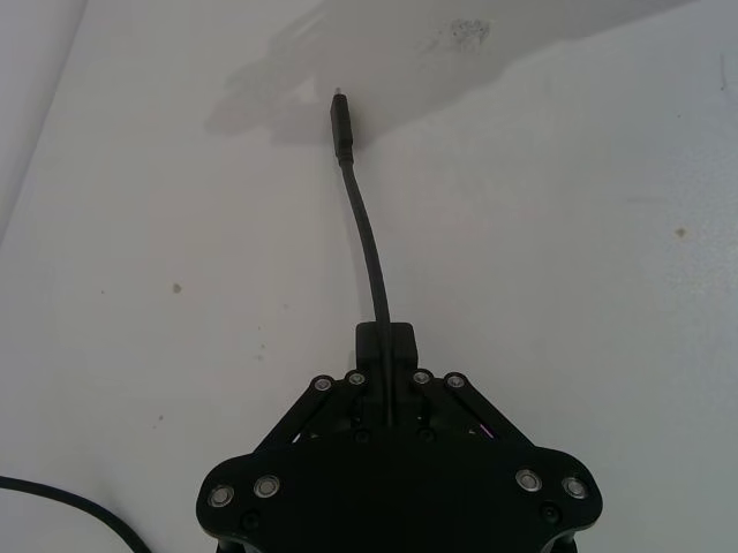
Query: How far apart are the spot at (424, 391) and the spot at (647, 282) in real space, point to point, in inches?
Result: approx. 3.4 in
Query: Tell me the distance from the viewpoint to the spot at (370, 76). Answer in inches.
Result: approx. 8.6 in
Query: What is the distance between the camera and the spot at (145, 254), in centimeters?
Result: approx. 24.7 cm
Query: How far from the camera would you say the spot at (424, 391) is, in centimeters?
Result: approx. 14.1 cm
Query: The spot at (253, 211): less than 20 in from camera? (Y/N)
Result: Y
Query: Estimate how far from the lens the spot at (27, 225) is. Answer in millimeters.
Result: approx. 303 mm
